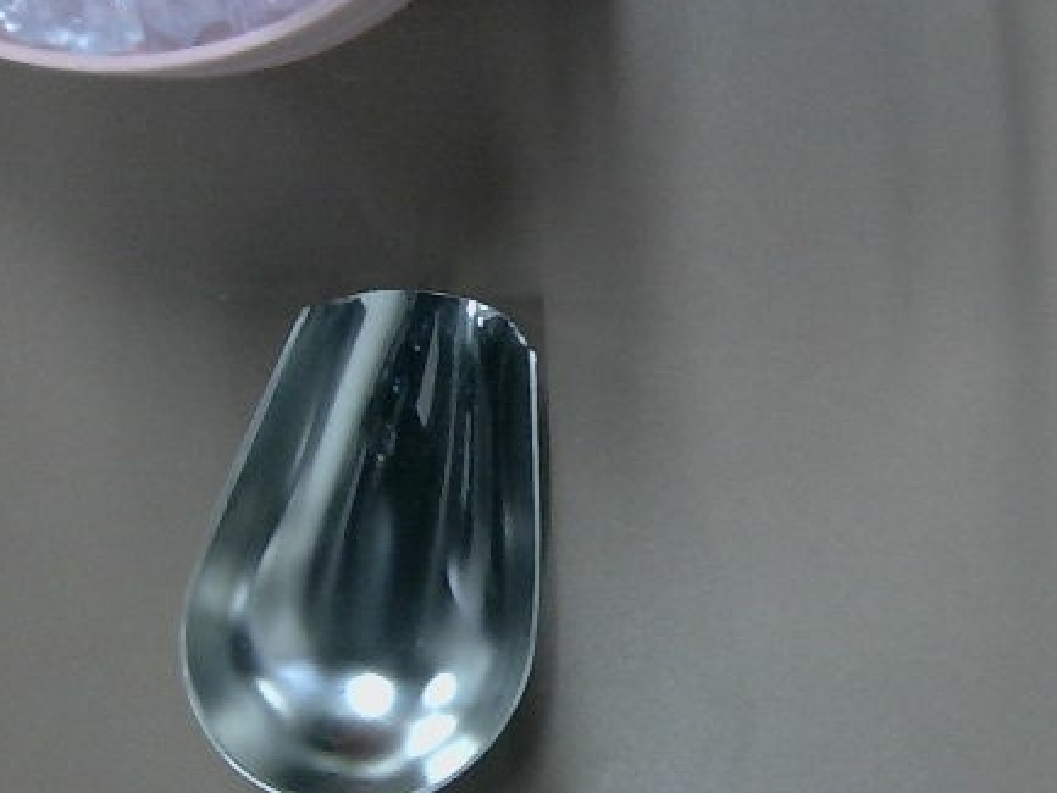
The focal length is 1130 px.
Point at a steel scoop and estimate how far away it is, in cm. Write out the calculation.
Position in the image: (360, 618)
Opposite edges: (184, 649), (533, 649)
Span in pixels = 533 − 184 = 349 px
Real span ≈ 9.5 cm
Distance = focal length × real span / span in pixels = 1130 × 9.5 / 349 = 30.8 cm
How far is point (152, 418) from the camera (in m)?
0.352
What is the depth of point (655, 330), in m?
0.350
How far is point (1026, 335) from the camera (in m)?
0.350
